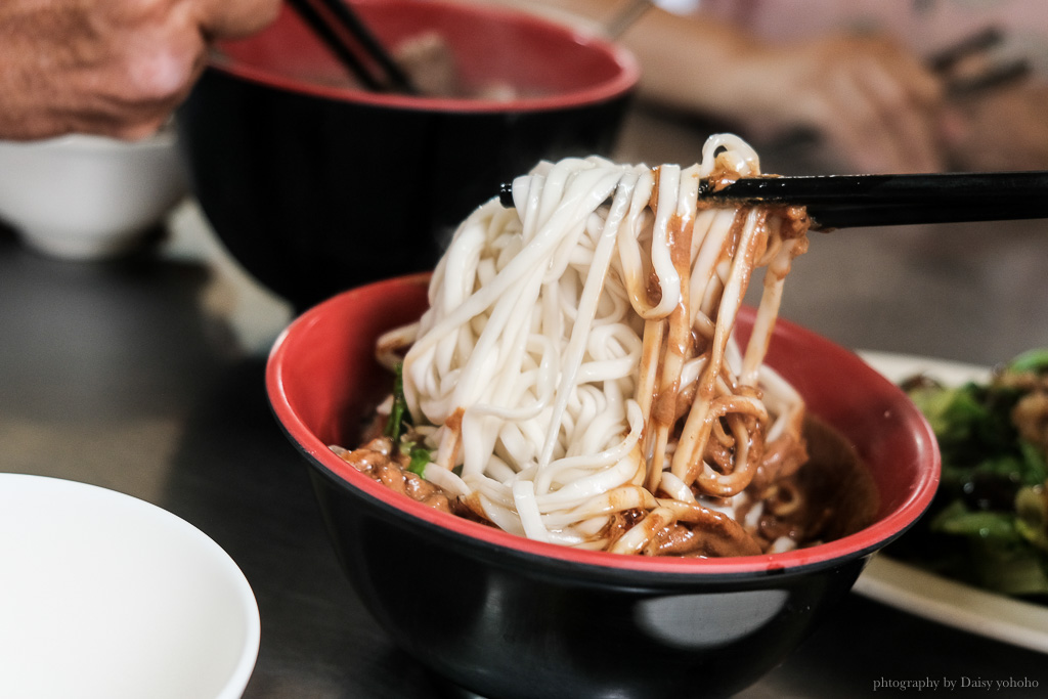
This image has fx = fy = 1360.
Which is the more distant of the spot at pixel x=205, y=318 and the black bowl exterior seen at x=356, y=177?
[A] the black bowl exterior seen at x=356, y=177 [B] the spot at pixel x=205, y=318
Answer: [B]
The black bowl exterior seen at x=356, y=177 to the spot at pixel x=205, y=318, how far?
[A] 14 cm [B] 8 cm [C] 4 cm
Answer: [A]
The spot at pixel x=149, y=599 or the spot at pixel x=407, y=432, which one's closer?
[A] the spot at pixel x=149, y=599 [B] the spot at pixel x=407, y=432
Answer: [A]
